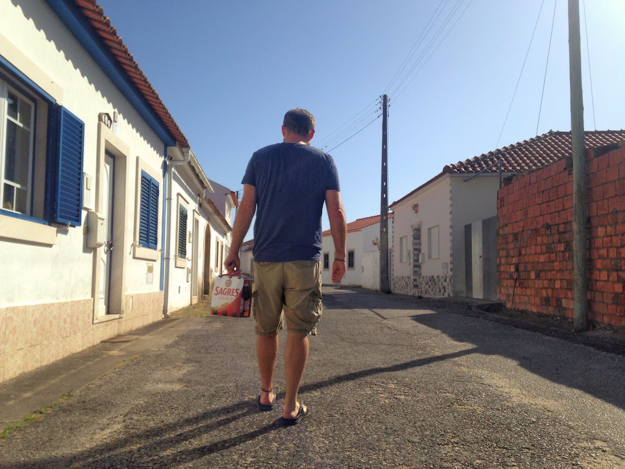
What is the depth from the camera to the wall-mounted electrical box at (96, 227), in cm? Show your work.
Opposite edges: (95, 212), (95, 248)
Actual size across the view ≈ 37.3 cm
Size in the image = 248 − 212 = 36 px
Focal length ≈ 540 px
Depth = focal length × actual size ÷ size in the image = 540 × 37.3 ÷ 36 = 559.5 cm
